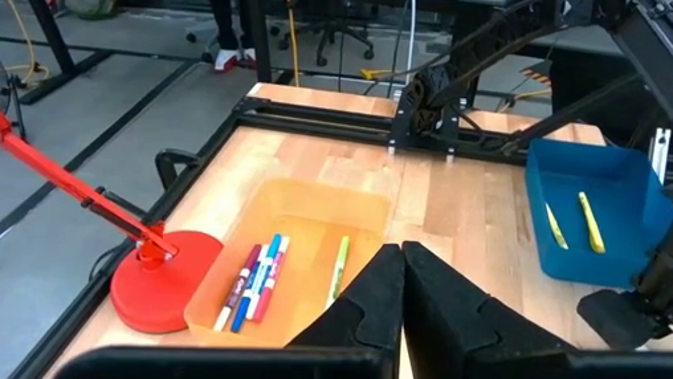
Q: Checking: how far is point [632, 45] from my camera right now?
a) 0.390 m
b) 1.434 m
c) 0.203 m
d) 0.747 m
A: a)
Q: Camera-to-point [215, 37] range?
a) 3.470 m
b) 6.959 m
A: a)
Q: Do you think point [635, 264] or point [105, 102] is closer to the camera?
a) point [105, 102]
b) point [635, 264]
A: b)
